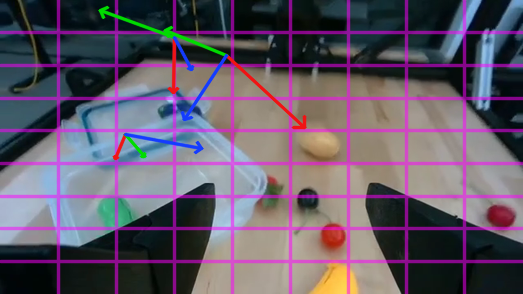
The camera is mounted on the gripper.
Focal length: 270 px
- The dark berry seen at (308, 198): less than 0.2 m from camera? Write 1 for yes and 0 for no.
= 0
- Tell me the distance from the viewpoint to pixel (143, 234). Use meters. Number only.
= 0.065
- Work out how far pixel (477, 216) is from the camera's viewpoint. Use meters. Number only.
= 0.307
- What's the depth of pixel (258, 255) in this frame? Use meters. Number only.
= 0.264
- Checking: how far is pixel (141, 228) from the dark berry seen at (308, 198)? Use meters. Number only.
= 0.247
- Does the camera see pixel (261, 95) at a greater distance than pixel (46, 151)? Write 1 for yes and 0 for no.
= 1
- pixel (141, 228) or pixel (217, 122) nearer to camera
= pixel (141, 228)
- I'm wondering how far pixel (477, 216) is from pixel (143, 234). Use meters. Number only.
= 0.375
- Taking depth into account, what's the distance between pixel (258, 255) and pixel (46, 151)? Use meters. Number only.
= 0.340
